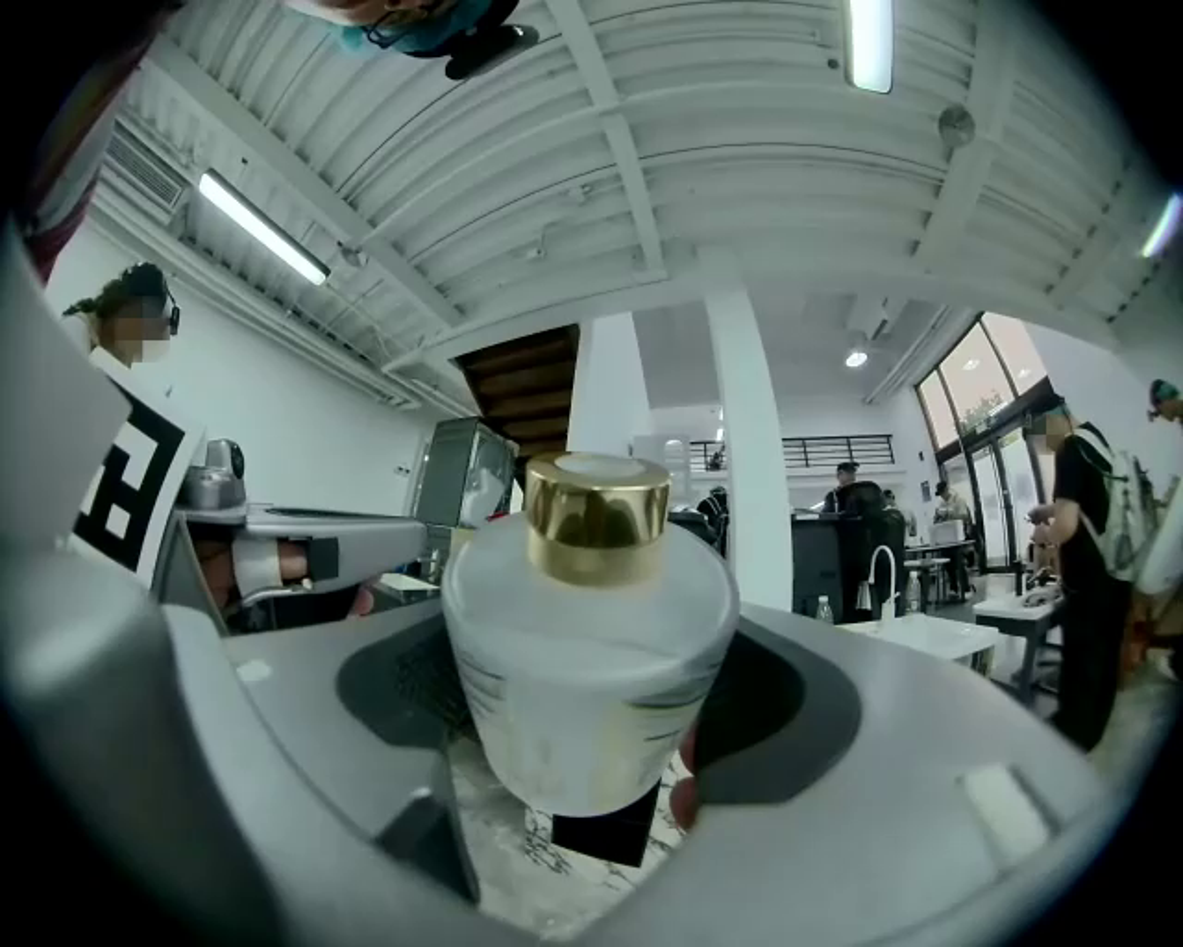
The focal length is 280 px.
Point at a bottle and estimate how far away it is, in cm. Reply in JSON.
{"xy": [588, 620], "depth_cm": 5.2}
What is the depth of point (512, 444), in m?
2.39
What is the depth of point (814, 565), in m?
1.15
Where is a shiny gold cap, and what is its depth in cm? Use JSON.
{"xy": [594, 507], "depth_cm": 5.3}
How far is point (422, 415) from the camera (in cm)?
349.5
